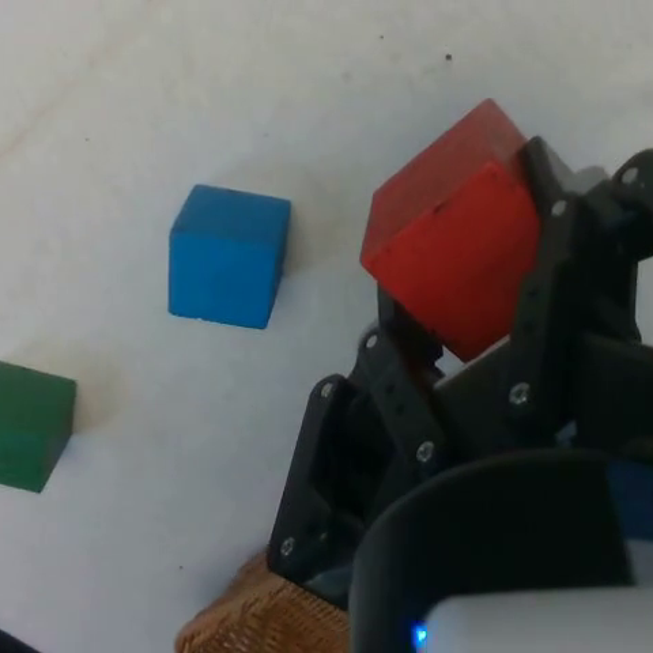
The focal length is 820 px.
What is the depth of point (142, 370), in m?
0.497
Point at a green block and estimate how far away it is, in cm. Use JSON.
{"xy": [15, 418], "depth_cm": 47.2}
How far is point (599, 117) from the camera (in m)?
0.387
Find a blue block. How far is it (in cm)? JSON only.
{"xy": [227, 248], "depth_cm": 38.7}
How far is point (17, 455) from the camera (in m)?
0.476
